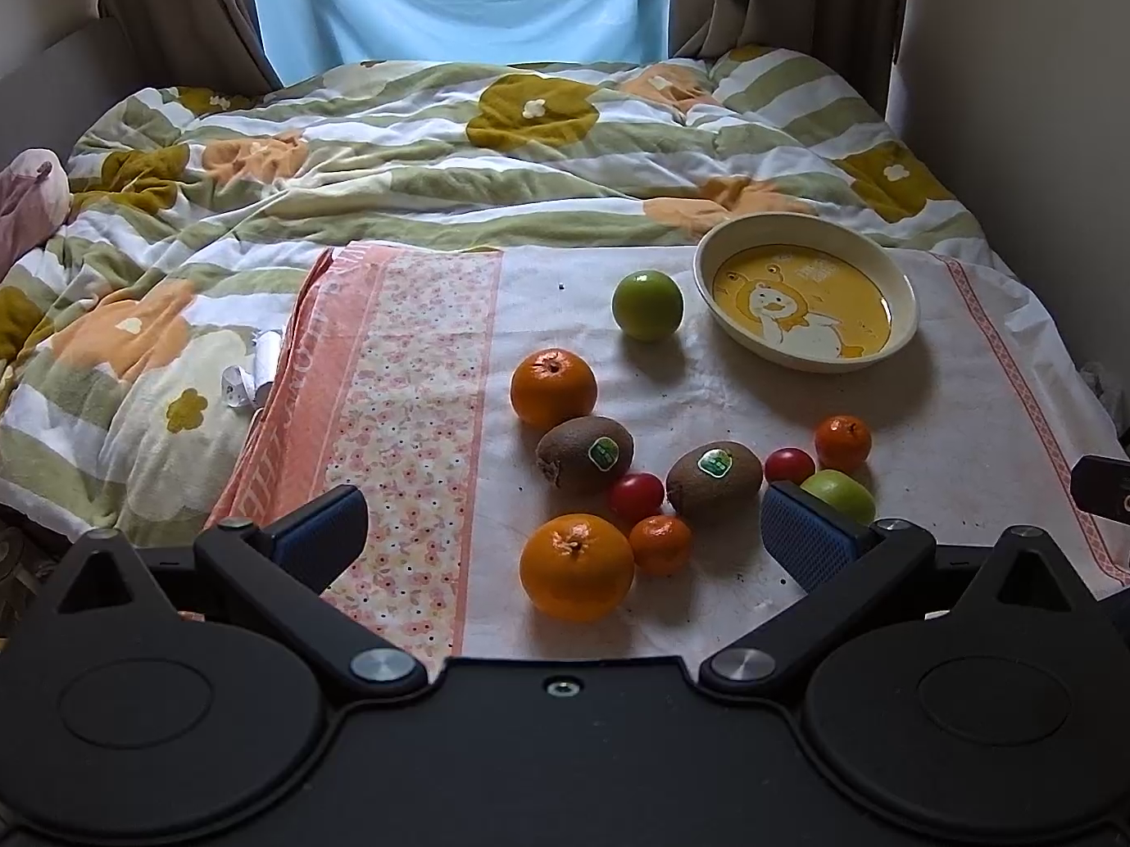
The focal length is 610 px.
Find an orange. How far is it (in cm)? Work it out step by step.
Pixel: (574, 568)
Edges: (519, 568), (633, 568)
Span in the image = 633 − 519 = 114 px
Real span ≈ 6.1 cm
Depth = focal length × real span / span in the image = 610 × 6.1 / 114 = 32.6 cm
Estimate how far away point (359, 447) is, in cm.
42.3
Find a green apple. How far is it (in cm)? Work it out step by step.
Pixel: (647, 297)
Edges: (647, 269), (647, 341)
Span in the image = 341 − 269 = 72 px
Real span ≈ 5.6 cm
Depth = focal length × real span / span in the image = 610 × 5.6 / 72 = 47.4 cm
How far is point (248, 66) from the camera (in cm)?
141.3
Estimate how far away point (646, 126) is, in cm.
103.2
